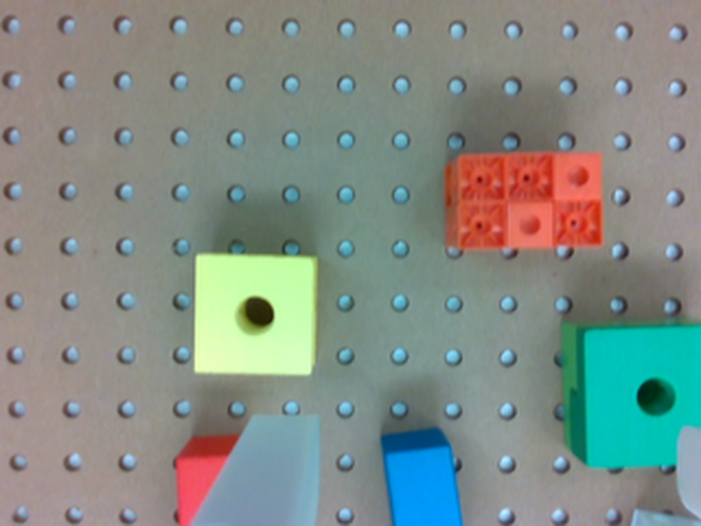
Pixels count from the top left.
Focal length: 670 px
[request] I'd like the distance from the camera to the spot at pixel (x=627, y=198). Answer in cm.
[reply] The depth is 31.4 centimeters.
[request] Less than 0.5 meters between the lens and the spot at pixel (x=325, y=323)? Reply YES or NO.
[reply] YES.
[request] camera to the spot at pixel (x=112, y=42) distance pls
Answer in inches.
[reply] 12.1 inches from the camera.
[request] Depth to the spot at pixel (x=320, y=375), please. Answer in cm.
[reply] It's roughly 31.4 centimeters from the lens.
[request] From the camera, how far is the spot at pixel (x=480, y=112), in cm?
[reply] The spot at pixel (x=480, y=112) sits about 31.0 centimeters away.
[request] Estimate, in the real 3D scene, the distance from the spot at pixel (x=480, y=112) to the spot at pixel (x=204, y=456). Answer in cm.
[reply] My estimate is 19.5 centimeters.
